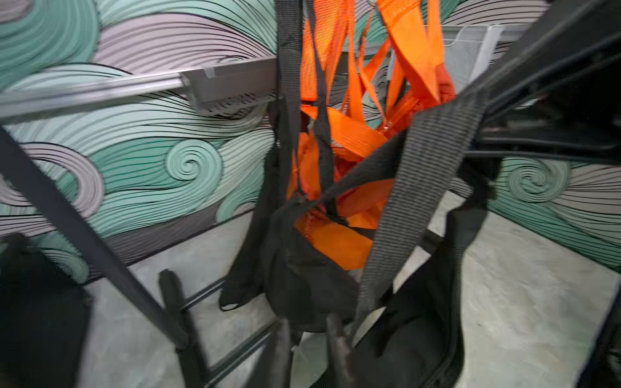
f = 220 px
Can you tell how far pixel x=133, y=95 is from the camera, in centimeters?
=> 46.2 centimeters from the camera.
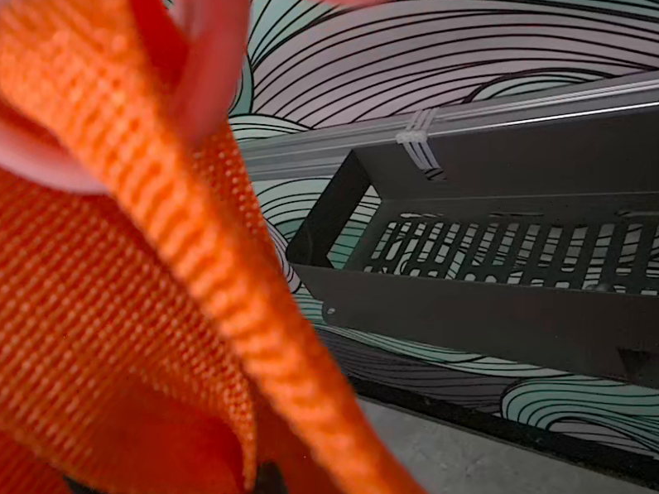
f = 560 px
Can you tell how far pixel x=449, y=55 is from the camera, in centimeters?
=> 41.2 centimeters from the camera.
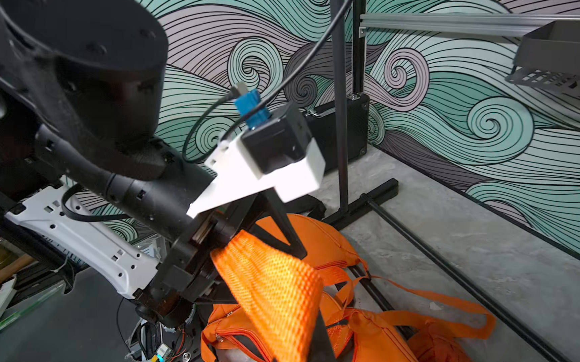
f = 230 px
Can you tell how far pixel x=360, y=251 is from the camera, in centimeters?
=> 55.1 centimeters from the camera.
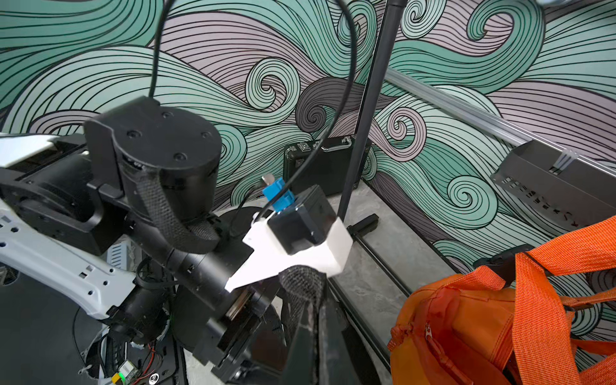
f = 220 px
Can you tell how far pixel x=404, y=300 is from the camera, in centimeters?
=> 57.4 centimeters from the camera.
